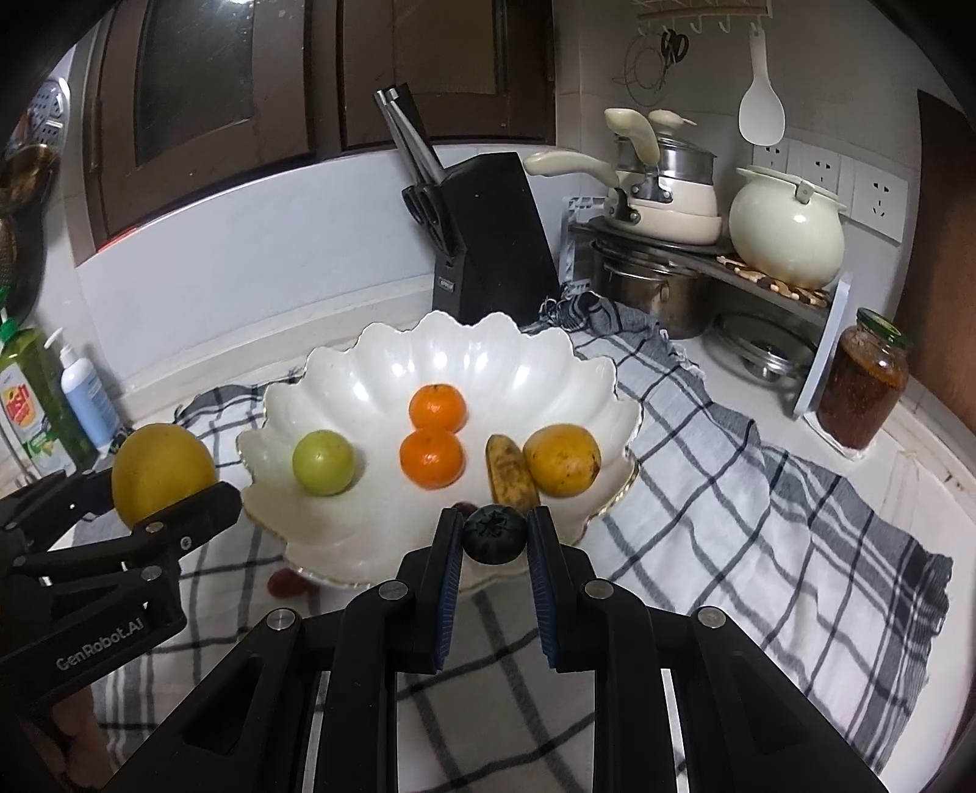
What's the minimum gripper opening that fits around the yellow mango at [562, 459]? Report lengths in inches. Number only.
1.9
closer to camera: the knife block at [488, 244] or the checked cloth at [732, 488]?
checked cloth
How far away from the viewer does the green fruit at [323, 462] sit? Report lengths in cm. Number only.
24.3
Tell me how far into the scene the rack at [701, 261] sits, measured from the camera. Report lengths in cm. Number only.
36.1
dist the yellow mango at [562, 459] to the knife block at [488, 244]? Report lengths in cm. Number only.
28.6
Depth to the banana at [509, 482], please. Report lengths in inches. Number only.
9.5
